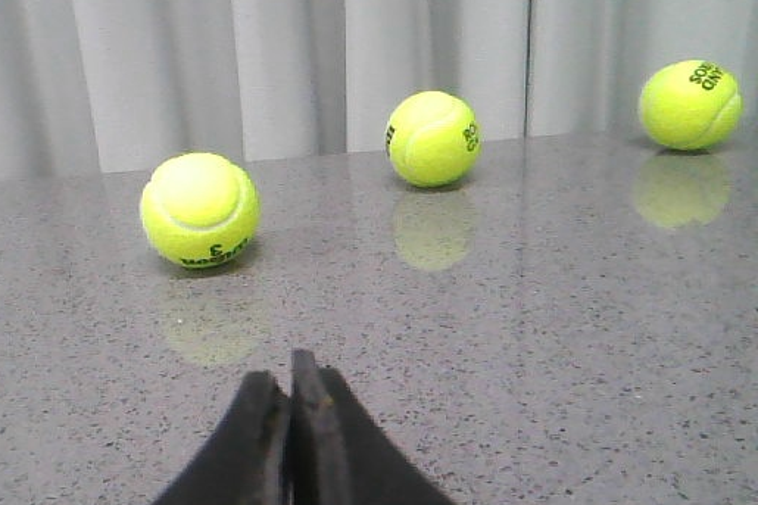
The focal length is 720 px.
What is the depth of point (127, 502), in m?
0.241
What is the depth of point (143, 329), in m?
0.360
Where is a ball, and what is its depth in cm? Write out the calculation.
Location: (691, 102)
Edges: (690, 61), (690, 149)
Apparent span = 149 − 61 = 88 px
Real span ≈ 6.4 cm
Distance from the camera = focal length × real span ÷ apparent span = 720 × 6.4 ÷ 88 = 52.4 cm
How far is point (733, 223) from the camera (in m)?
0.413
